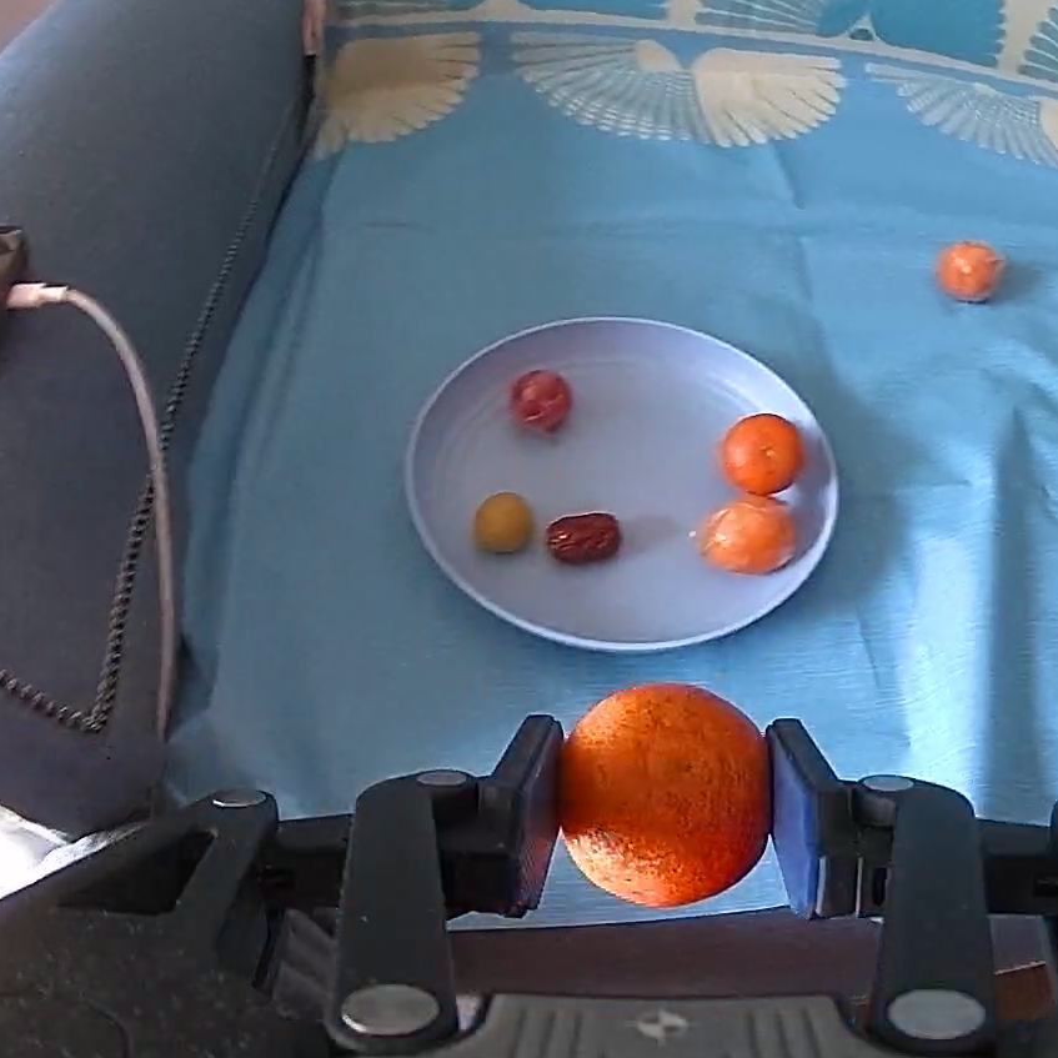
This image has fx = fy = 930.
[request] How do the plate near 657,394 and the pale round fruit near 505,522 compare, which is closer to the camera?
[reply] pale round fruit
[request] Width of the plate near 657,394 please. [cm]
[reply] 19.3
